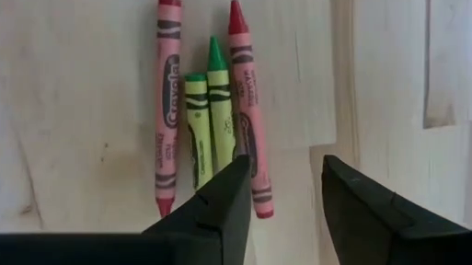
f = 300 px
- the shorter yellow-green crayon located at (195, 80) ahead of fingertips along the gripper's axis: 0.019 m
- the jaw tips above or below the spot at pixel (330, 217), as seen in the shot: above
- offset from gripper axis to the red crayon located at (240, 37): 0.020 m left; 0.045 m up
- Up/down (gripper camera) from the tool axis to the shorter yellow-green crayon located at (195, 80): up
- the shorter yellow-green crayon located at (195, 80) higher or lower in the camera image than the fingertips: higher
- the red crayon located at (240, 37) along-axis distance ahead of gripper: 0.025 m
